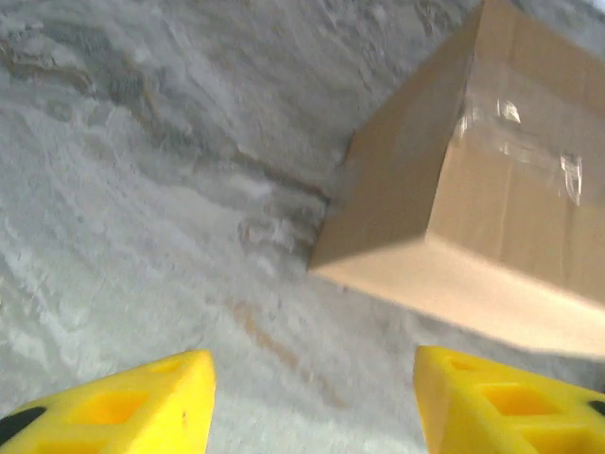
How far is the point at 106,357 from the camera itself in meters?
0.24

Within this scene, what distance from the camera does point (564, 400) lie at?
6.2 cm

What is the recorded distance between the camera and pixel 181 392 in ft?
0.23

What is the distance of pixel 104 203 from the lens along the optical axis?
0.859 ft

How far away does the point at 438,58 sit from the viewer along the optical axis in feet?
0.69

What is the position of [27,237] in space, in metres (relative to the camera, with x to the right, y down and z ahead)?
(-0.185, 0.007, 0.243)

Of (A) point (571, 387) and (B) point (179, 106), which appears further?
(B) point (179, 106)

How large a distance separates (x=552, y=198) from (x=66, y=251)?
0.29m

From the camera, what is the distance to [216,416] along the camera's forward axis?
0.836ft

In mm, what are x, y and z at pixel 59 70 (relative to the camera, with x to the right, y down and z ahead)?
(-184, -116, 272)

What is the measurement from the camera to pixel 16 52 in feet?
0.87

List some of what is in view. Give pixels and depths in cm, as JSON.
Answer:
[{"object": "box", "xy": [473, 198], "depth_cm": 15.5}]

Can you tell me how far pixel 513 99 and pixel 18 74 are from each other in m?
0.32

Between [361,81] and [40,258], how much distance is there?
0.984 ft

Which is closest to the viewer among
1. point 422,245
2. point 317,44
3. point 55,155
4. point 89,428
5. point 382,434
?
point 89,428

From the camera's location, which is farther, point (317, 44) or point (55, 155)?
point (317, 44)

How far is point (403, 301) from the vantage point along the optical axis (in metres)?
0.29

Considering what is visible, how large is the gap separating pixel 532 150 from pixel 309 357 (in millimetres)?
204
